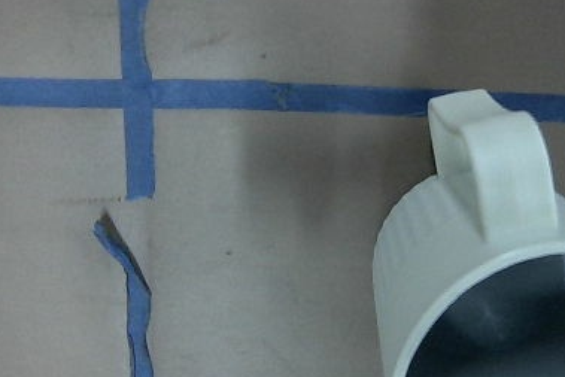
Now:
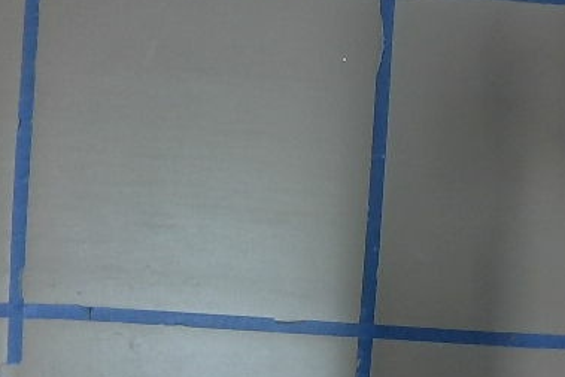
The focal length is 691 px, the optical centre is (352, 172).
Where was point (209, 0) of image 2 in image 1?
out of view
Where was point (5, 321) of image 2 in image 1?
[118, 114]
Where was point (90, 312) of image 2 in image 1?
[284, 94]
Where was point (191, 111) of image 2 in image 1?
out of view
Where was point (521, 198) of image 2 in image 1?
out of view
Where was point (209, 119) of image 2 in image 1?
out of view
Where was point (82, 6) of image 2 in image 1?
out of view
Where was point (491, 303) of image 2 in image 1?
out of view
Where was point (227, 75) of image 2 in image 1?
out of view
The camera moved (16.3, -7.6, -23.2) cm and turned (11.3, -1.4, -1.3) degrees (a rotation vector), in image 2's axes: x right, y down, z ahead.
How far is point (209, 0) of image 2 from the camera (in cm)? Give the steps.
Same point in image 1: out of view, so can't triangulate
Estimated depth ~ 47.1 cm
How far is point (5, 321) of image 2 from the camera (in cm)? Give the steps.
Same point in image 1: (118, 114)
Lens distortion: small
With the camera's turn undone = (118, 114) rotated by (-11.3, 1.4, 1.3) degrees = (136, 246)
Parallax in x = 136 - 5 = 131 px
Pixels from centre = 136 - 352 = -216 px
Depth = (focal length * move right - pixels from centre * move ahead) / parallax = (691 * 16.3 - (-216) * (-23.2)) / 131 = (11263.3 - 5011.2) / 131 = 6252.1 / 131 = 47.7 cm
